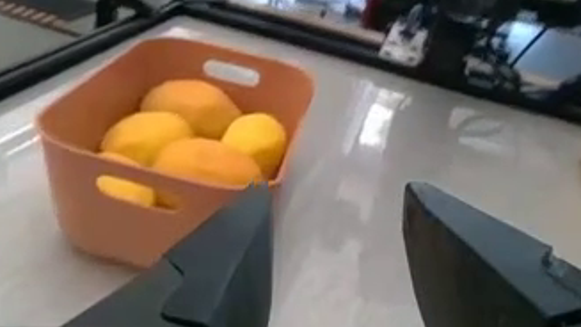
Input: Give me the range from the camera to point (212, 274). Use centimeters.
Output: The camera is 7.1 cm from point (212, 274).
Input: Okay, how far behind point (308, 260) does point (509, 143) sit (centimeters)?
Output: Around 21.8 cm, I think.
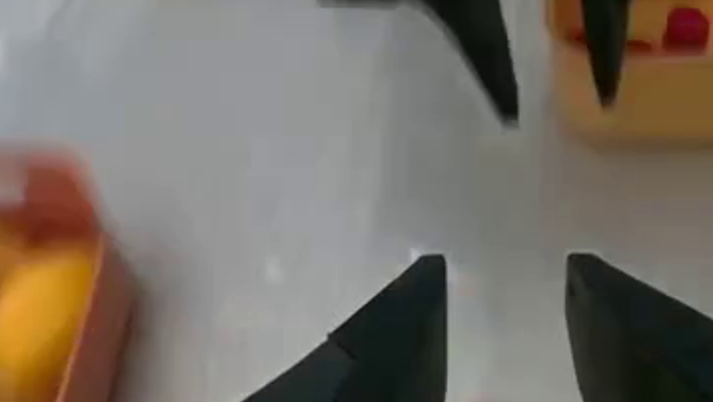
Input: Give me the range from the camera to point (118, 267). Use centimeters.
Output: The camera is 33.2 cm from point (118, 267).
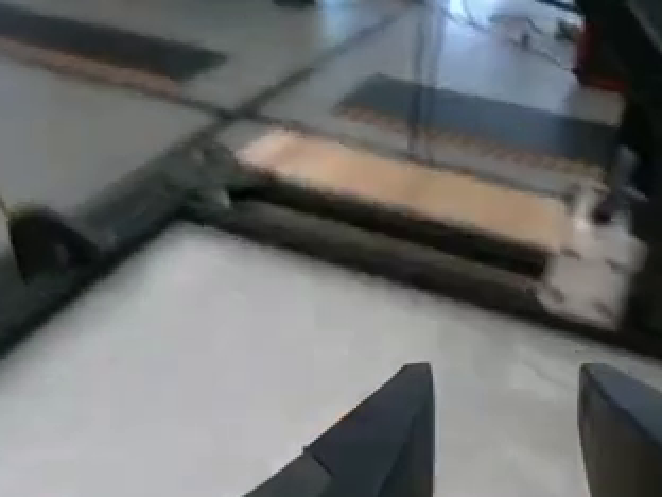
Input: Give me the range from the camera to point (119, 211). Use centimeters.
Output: The camera is 53.5 cm from point (119, 211).
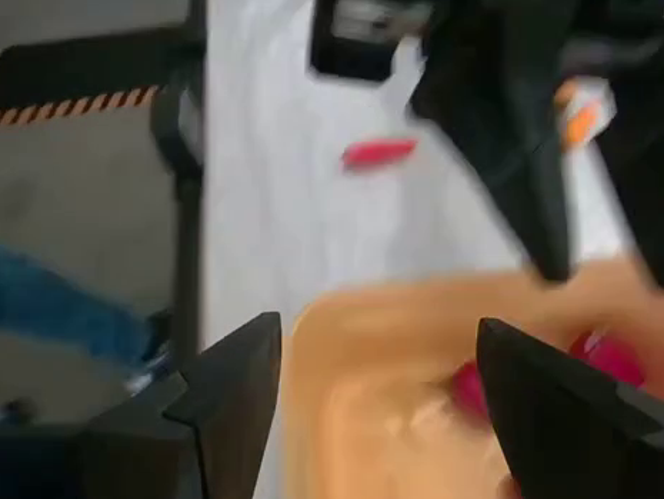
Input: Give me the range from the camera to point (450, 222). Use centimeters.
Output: The camera is 33.0 cm from point (450, 222).
